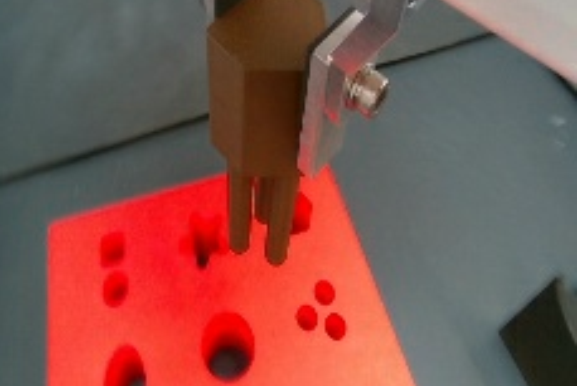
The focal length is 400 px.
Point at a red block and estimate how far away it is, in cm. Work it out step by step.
Pixel: (149, 291)
Edge pixels: (49, 339), (394, 339)
Apparent span = 394 - 49 = 345 px
Real span ~ 23.4 cm
Depth = focal length * real span / apparent span = 400 * 23.4 / 345 = 27.1 cm
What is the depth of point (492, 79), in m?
0.467
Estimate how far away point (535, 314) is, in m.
0.286
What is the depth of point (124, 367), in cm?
27.7
